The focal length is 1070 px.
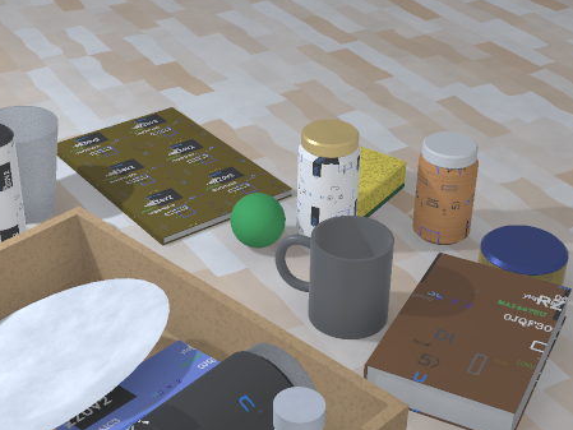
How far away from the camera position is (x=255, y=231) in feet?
3.527

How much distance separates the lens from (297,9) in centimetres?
167.4

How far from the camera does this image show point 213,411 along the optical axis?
712 millimetres

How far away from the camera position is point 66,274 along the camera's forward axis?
1.040 metres

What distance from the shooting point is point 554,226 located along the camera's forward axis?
3.789ft

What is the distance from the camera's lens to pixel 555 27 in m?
1.627

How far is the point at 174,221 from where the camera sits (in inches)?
44.55

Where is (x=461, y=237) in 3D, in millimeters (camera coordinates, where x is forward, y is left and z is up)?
(1115, -181, -24)

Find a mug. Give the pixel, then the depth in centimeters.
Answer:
[341,282], 95.3 centimeters

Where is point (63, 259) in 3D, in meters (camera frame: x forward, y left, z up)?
(1.028, 0.216, -0.043)

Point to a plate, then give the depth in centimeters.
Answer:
(32, 371), 87.1 centimeters

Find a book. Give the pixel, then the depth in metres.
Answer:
(470,345), 0.929 metres

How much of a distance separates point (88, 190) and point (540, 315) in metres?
0.521

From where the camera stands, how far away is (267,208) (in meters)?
1.078
